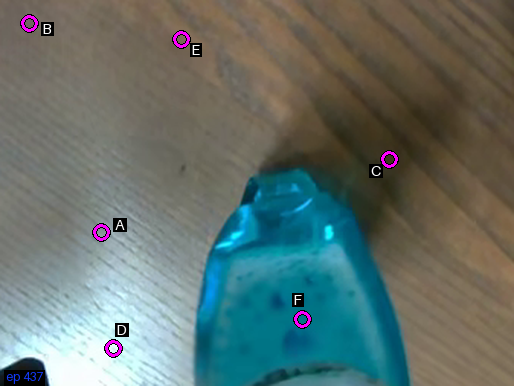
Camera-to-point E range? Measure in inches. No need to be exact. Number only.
8
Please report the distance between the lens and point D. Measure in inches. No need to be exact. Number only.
9
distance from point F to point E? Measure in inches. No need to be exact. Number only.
5
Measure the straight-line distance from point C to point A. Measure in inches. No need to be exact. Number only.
5
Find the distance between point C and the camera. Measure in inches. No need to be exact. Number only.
8
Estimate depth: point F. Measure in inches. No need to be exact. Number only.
5
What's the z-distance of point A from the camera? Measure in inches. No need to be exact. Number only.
8
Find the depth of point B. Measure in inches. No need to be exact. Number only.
8
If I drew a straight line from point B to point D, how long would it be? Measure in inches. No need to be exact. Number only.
6
